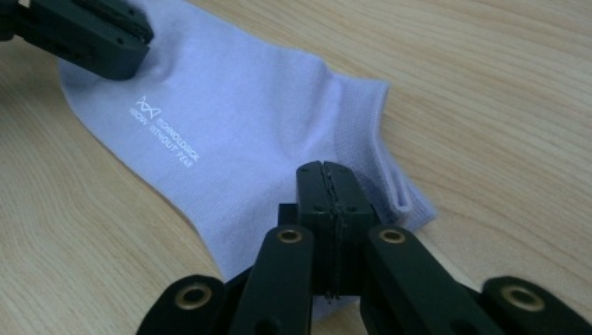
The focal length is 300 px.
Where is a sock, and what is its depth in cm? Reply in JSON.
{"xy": [239, 113], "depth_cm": 11.8}
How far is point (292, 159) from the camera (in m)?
0.100
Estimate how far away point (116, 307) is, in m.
0.106
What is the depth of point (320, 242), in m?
0.074
